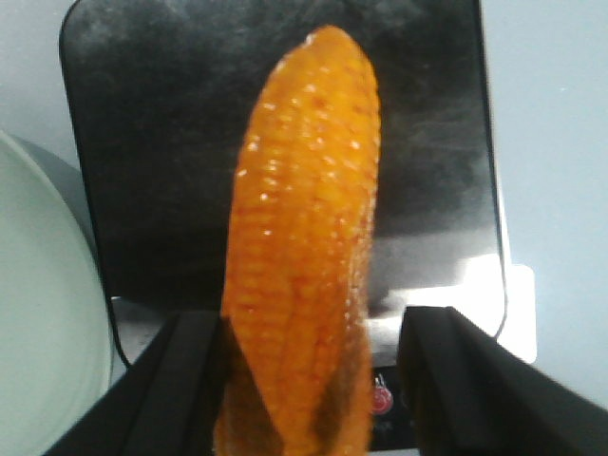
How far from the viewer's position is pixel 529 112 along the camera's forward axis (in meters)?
0.179

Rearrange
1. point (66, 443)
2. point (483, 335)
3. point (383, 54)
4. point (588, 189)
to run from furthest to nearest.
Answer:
point (588, 189), point (383, 54), point (483, 335), point (66, 443)

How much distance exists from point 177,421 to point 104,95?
0.116 metres

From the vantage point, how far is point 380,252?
155mm

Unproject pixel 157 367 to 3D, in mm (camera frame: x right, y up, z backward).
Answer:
(-28, -29, -91)

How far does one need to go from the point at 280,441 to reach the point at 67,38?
0.139 metres

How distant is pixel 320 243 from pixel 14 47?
16.7 centimetres

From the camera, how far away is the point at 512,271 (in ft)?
0.607

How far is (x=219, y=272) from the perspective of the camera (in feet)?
0.525

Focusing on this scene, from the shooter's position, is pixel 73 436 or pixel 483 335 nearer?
pixel 73 436

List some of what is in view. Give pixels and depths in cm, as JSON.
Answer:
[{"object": "corn", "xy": [304, 238], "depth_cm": 10.6}]

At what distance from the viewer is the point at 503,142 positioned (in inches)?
7.12

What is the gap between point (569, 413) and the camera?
7.1 centimetres

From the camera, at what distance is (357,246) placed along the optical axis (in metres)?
0.117

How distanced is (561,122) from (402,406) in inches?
4.82

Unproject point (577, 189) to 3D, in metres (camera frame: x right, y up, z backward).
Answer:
(0.105, 0.010, -0.180)

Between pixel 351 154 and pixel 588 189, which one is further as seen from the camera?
pixel 588 189

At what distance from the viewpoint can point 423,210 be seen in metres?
0.152
